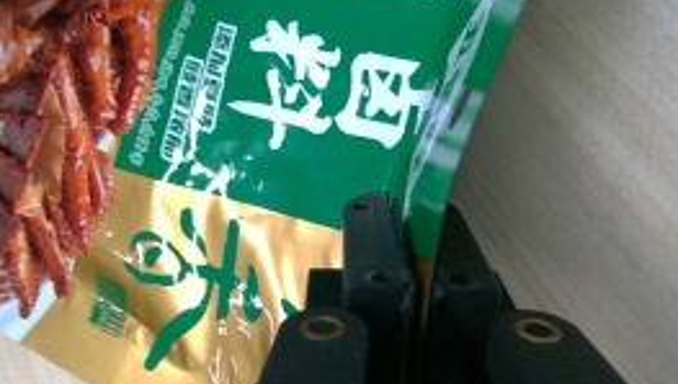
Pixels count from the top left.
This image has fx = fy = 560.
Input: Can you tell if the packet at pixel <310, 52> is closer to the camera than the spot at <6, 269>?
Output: yes
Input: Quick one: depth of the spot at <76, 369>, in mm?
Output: 156
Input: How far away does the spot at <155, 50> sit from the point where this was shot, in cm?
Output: 15.2
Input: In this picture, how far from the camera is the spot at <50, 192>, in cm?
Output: 16.4
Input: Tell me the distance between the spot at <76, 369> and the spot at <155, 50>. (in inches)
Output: 3.6
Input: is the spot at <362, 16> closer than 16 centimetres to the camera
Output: yes
